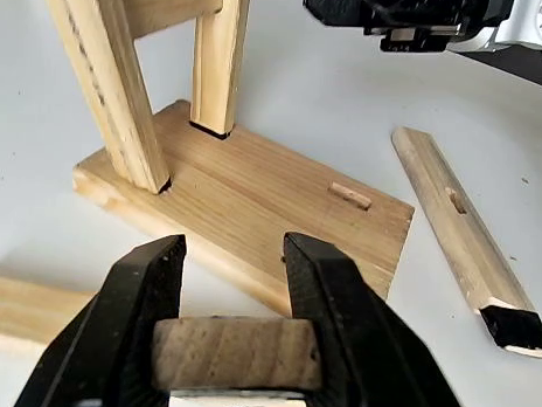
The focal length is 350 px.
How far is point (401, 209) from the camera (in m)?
0.283
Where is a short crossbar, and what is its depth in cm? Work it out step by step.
Pixel: (236, 353)
Edge pixels: (152, 355), (319, 357)
Apparent size = sqrt((319 - 152)^2 + (357 - 355)^2) = 167 px
Physical size: about 3.1 cm
Depth = focal length * physical size / apparent size = 350 * 3.1 / 167 = 6.5 cm
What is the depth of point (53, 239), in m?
0.243
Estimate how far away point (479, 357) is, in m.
0.231
